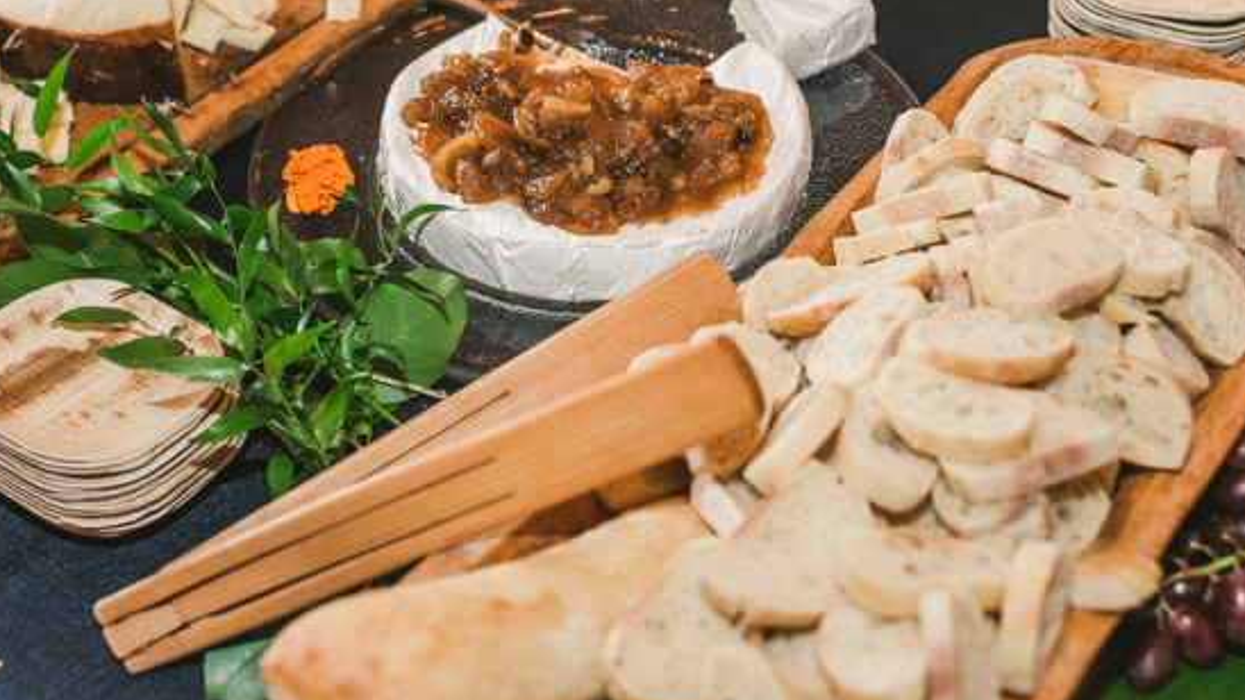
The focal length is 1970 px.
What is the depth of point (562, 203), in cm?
91.4
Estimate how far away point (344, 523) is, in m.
0.727
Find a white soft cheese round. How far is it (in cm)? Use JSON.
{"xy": [594, 257], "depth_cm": 89.9}
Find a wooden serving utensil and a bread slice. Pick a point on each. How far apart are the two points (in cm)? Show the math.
Wooden serving utensil: at (444, 498), depth: about 71.9 cm
Bread slice: at (1041, 457), depth: about 70.3 cm
Difference in the image plane: about 21.4 cm
Depth difference = 71.9 - 70.3 = 1.6 cm
Straight-line distance = sqrt(difference in the image plane^2 + depth difference^2) = sqrt(21.4^2 + 1.6^2) = 21.5 cm
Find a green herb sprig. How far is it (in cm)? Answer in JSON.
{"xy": [205, 271], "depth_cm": 88.5}
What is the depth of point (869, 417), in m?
0.728
